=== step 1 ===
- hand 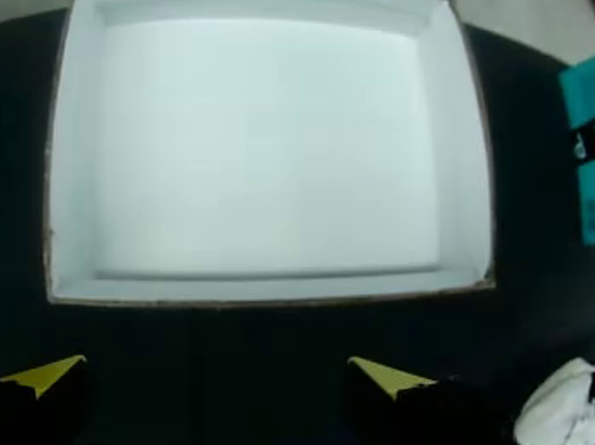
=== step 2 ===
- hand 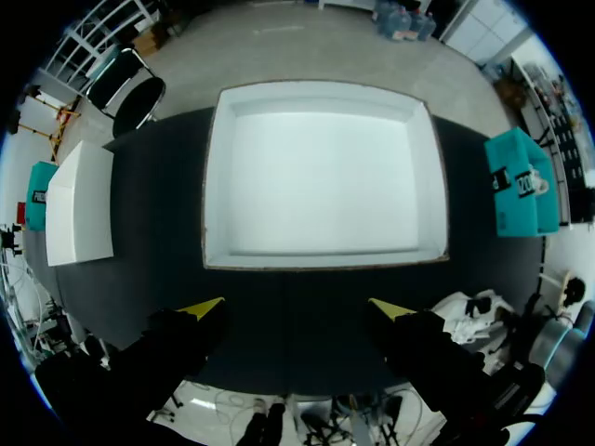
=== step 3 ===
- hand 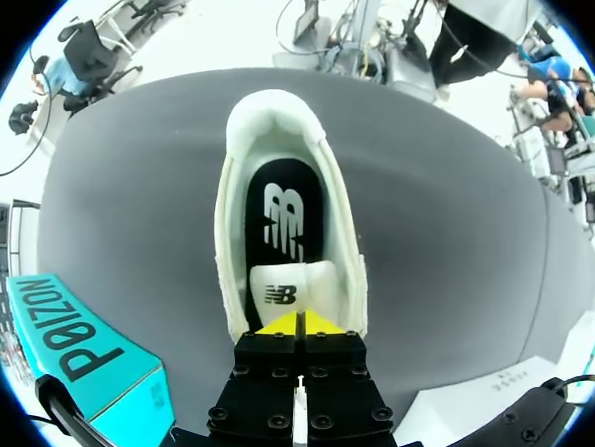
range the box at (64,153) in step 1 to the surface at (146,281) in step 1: 0.136m
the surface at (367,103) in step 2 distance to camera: 0.303m
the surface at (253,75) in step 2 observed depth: 0.593m
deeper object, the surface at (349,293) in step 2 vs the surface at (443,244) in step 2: the surface at (349,293) in step 2
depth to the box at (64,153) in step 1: 0.236m
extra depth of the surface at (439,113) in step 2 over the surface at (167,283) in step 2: 0.238m
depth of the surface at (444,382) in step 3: 0.166m
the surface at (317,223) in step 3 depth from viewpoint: 0.151m
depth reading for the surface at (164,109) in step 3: 0.222m
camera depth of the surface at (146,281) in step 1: 0.299m
